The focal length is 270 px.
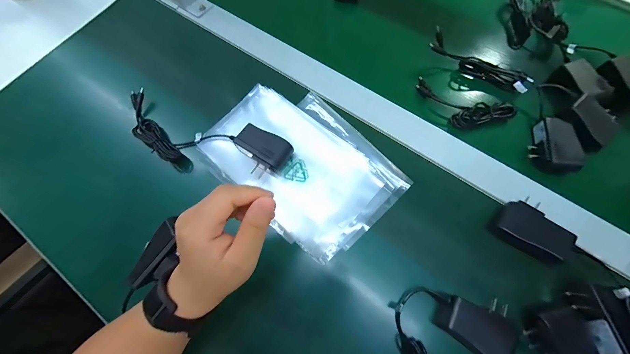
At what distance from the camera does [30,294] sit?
45.7cm

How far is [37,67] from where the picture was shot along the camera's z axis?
46.4 centimetres

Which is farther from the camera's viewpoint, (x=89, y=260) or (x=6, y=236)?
(x=6, y=236)

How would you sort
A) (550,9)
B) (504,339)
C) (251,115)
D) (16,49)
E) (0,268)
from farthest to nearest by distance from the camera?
(0,268), (16,49), (550,9), (251,115), (504,339)

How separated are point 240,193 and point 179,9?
1.543ft

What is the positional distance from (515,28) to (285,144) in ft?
1.437

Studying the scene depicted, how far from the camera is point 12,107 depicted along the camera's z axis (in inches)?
18.33

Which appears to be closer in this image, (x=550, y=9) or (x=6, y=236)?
(x=550, y=9)

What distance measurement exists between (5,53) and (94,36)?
294 millimetres

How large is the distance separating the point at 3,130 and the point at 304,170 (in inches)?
21.48

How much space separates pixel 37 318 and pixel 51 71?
1.433 ft

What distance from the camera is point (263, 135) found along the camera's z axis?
1.185 feet

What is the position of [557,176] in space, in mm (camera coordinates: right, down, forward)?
(326, -1, 363)

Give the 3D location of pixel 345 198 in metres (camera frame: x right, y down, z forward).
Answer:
(0.041, 0.028, 0.358)

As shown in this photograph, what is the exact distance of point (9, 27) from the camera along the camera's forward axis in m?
0.551

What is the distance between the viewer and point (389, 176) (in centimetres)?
36.4

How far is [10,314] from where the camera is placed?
444 millimetres

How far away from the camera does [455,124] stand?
1.320 ft

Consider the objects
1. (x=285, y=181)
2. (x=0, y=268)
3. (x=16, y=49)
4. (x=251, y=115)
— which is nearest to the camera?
(x=285, y=181)

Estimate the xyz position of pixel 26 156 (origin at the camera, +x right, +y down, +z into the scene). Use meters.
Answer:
(-0.564, -0.040, 0.528)

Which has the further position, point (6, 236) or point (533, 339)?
point (6, 236)

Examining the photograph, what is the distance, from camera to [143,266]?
0.834 feet

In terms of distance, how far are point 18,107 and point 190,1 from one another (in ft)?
1.159
